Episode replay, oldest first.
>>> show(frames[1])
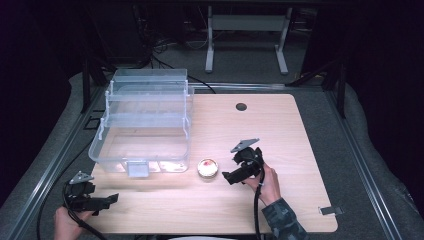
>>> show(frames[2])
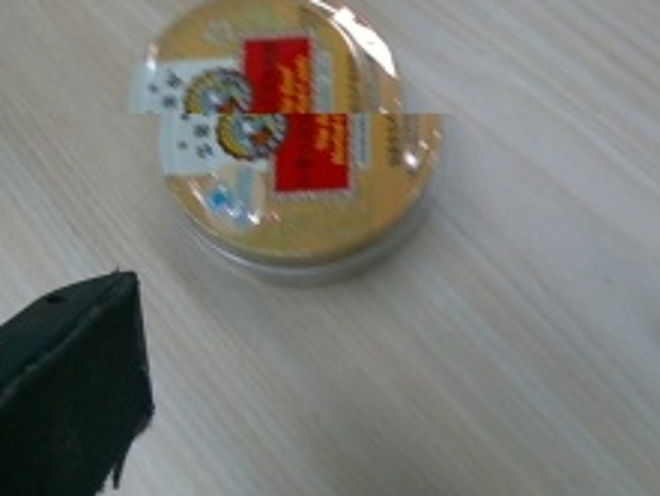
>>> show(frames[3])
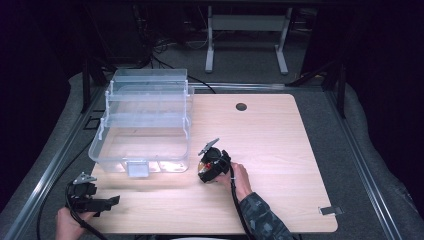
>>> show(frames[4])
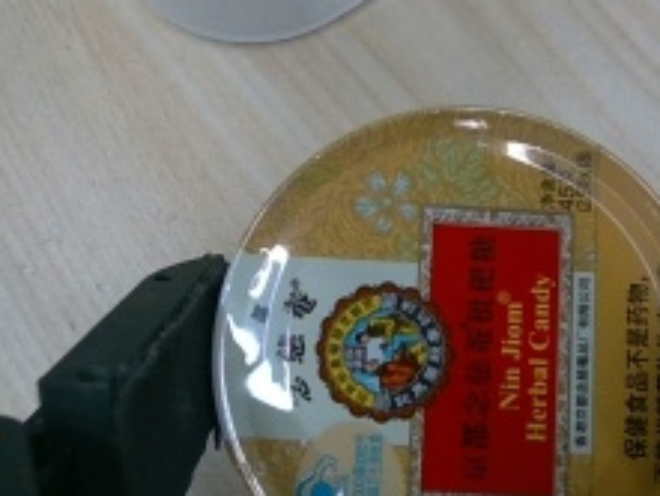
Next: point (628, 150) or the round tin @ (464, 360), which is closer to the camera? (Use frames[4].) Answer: round tin @ (464, 360)
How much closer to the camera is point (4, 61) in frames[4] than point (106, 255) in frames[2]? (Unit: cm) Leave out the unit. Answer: 4.6
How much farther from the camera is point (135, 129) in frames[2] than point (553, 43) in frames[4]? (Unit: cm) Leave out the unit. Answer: 6.9
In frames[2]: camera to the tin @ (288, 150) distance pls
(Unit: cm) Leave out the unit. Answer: 16.4
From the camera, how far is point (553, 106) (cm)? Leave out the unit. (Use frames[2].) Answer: 18.6
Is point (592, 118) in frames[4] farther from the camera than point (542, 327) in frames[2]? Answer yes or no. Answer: No.
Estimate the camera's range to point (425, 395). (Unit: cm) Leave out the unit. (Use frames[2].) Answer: 16.0
